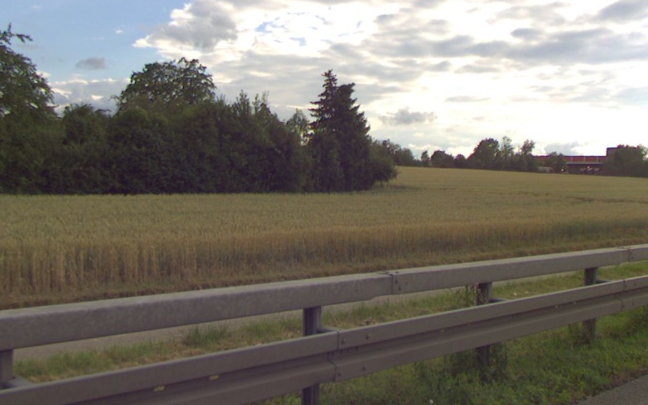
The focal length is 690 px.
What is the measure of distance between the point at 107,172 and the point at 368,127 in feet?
80.4

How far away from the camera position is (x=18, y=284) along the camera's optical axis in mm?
12389

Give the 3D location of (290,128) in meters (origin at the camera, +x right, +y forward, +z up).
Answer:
(-2.31, 47.02, 4.89)

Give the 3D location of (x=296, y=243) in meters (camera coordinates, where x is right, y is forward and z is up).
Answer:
(-0.74, 17.89, -1.01)

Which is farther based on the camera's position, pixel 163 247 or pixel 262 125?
pixel 262 125

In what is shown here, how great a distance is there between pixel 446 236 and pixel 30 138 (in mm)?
24952

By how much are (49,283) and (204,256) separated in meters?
3.76

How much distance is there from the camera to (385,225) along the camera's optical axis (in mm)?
20328

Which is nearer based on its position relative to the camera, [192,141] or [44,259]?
[44,259]

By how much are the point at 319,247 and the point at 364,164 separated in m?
35.3

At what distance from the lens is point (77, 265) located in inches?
538

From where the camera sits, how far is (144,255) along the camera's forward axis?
1448 centimetres

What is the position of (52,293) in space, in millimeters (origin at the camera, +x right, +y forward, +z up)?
(-4978, 12283, -1609)

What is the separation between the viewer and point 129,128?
38.9m

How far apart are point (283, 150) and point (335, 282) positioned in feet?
99.0

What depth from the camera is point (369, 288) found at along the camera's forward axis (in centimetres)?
1573

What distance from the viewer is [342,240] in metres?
18.8

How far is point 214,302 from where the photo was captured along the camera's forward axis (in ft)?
44.5

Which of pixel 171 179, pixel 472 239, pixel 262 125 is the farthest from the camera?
pixel 262 125

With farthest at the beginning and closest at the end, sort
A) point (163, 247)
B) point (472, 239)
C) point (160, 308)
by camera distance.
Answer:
point (472, 239)
point (163, 247)
point (160, 308)

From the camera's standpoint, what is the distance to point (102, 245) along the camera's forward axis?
14.2 metres

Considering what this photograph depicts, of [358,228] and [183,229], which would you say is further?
[358,228]

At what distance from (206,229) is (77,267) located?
14.4 feet
